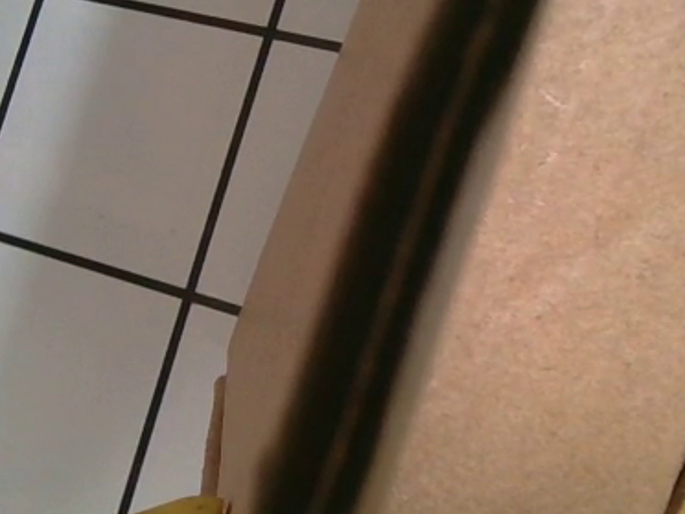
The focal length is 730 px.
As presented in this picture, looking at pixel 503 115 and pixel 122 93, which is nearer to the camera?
pixel 503 115

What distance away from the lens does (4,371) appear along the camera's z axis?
10.99 inches

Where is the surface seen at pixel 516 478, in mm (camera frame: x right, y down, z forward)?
(17, 21, 68)

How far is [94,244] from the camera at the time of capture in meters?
0.276

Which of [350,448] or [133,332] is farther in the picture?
[133,332]

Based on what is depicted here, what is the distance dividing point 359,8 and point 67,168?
13.1 cm

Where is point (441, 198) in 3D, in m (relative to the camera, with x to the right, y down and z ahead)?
(0.009, -0.006, 0.068)

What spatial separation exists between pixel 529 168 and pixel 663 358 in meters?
0.022

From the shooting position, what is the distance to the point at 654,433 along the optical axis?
0.068 metres

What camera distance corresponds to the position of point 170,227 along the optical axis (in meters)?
0.269

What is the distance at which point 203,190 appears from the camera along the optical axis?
0.878 feet

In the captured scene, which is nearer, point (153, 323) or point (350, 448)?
point (350, 448)

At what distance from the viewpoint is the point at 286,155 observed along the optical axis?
0.261 m

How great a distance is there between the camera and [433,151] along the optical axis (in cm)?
7.1

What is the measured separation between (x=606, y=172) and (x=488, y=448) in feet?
0.091

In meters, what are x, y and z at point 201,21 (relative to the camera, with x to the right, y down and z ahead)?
(-0.052, -0.088, 0.277)

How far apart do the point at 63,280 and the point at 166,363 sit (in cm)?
5.3

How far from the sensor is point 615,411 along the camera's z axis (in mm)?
67

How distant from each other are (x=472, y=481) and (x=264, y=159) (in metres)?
0.207

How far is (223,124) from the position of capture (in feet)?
0.882
